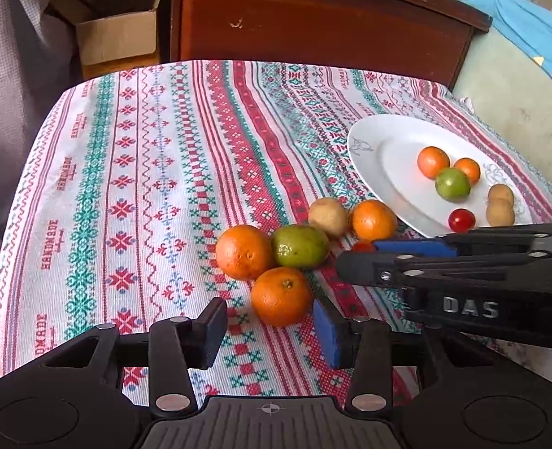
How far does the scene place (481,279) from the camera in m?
0.096

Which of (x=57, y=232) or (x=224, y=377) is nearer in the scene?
(x=224, y=377)

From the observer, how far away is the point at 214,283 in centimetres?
18.5

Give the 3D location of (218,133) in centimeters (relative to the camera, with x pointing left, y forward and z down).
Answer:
(5.2, 29.3, -8.2)

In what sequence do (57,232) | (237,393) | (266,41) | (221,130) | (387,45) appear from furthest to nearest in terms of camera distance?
(387,45), (266,41), (221,130), (57,232), (237,393)

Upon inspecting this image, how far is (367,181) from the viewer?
0.820ft

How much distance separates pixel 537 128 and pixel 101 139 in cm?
54.5

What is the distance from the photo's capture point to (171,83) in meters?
0.327

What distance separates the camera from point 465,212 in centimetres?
23.6

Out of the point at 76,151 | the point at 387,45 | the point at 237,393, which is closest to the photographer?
the point at 237,393

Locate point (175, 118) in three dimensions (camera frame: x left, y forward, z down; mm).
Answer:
(96, 300, -102)

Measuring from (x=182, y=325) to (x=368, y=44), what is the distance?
0.435 m

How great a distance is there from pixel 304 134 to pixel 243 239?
16.6 centimetres

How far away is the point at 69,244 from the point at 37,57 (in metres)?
0.347

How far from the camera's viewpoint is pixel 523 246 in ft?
0.465

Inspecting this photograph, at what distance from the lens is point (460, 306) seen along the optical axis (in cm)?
10.1

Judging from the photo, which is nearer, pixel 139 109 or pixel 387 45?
pixel 139 109

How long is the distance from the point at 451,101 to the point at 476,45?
0.397ft

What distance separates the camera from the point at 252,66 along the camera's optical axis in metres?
0.359

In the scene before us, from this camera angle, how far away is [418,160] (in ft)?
0.937

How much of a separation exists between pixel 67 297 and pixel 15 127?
1.172ft

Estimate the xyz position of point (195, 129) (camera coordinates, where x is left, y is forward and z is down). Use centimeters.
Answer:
(7.4, 29.1, -8.6)

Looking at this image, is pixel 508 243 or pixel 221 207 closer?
pixel 508 243
